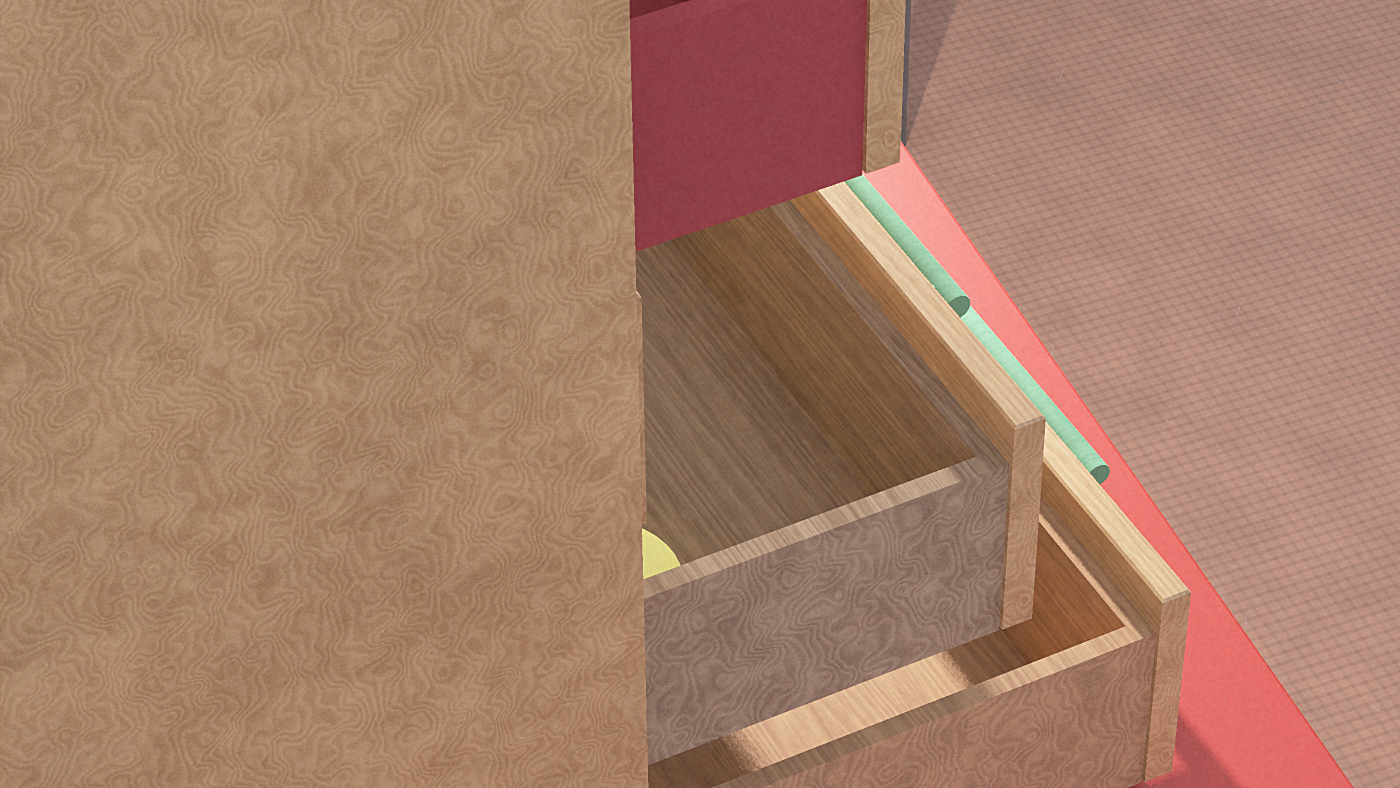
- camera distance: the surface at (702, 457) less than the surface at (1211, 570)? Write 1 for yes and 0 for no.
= 1
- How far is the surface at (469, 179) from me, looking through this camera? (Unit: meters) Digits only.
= 1.11
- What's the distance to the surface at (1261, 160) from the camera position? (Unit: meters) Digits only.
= 3.07
